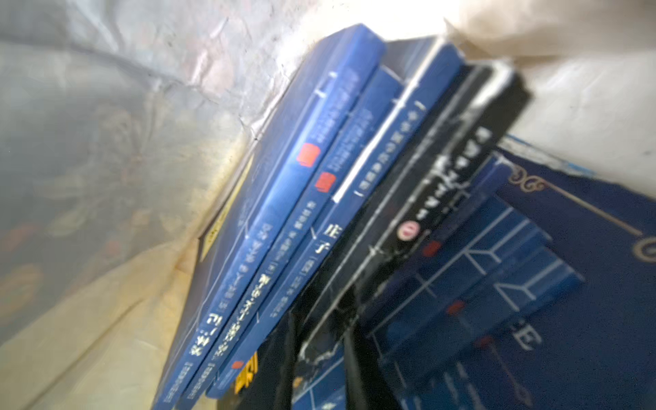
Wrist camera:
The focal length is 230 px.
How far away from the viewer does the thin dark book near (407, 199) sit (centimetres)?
Roughly 6.2 centimeters
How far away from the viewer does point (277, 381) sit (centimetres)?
Roughly 6.4 centimeters
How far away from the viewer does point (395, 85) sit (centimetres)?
Roughly 6.2 centimeters
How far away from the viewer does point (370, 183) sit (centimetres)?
Roughly 6.7 centimeters
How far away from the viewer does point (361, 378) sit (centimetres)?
Roughly 6.6 centimeters
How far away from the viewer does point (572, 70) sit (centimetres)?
Roughly 10.3 centimeters
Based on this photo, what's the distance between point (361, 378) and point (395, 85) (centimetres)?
Roughly 7.7 centimeters
